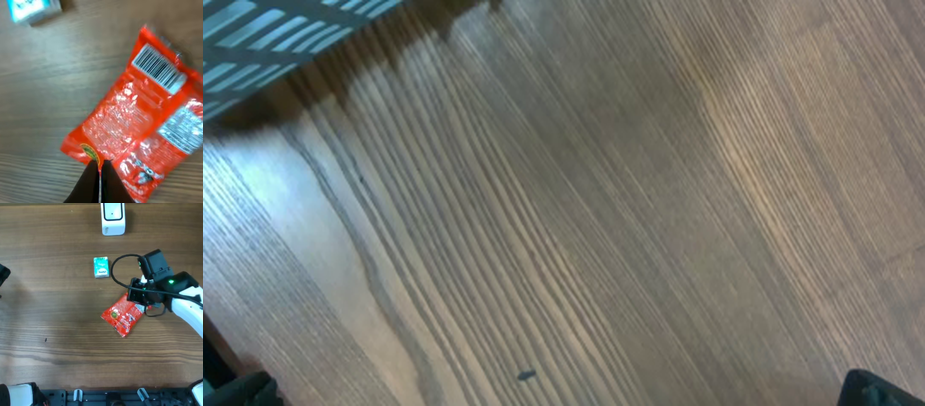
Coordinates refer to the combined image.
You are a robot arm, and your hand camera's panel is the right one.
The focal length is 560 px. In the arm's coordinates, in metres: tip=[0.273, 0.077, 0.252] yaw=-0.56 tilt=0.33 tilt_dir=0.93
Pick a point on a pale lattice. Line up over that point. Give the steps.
Pale lattice: at (217, 0)
Where the gripper would land: (548, 206)
Error right in the image ~ -0.100 m
Error up in the image ~ 0.085 m
Image right, in the arm's axes = (cos(yaw), sin(yaw)) = (cos(-0.56), sin(-0.56)) = (0.847, -0.531)
Image up, in the arm's axes = (-sin(yaw), cos(yaw)) = (0.531, 0.847)
Move = error right * image right + error up * image up = -0.100 * (0.847, -0.531) + 0.085 * (0.531, 0.847) = (-0.040, 0.125) m
Goal = tip + move = (0.273, 0.077) + (-0.040, 0.125) = (0.233, 0.202) m
Distance to move = sqrt((-0.040)**2 + 0.125**2) = 0.131 m
Lined up before moving (within 0.02 m)? 0.131 >= 0.02, so no
